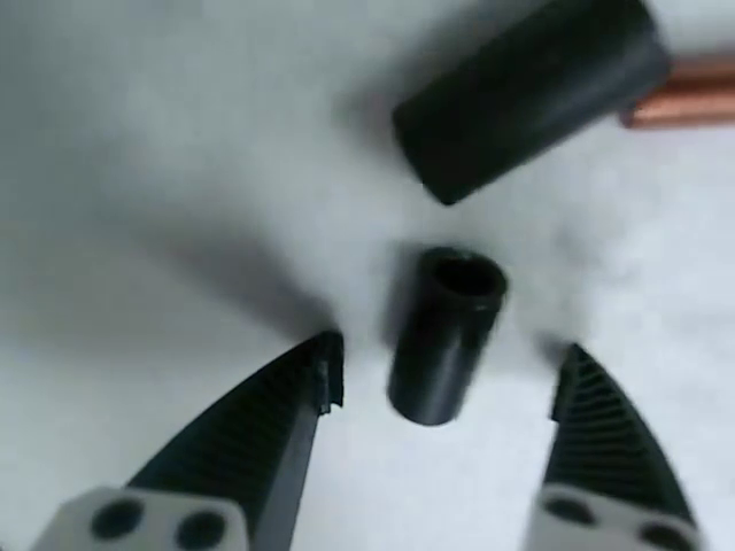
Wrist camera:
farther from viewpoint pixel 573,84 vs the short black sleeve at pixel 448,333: short black sleeve at pixel 448,333
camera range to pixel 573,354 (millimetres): 110
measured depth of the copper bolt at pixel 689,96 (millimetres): 71
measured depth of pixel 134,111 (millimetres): 85
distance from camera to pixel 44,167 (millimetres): 91
